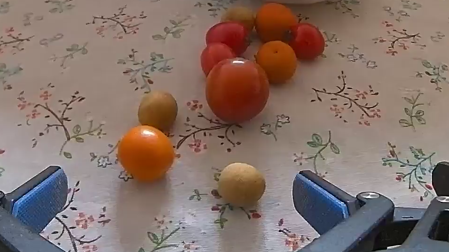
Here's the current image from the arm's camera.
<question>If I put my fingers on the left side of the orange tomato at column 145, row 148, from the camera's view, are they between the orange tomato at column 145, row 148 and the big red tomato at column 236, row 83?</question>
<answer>no</answer>
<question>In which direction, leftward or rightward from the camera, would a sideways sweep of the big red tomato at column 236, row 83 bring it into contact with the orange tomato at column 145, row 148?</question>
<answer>leftward</answer>
